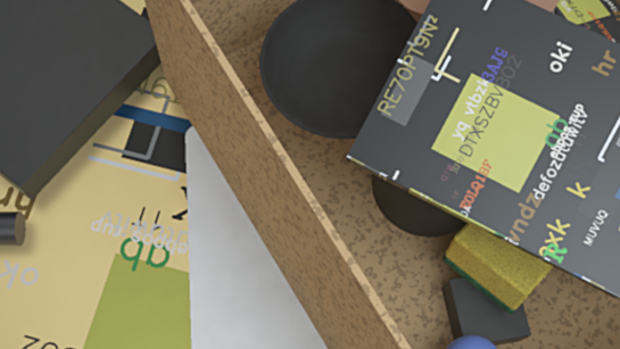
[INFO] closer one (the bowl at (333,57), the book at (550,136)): book
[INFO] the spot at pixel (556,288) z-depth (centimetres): 59.9
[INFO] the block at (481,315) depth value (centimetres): 56.0
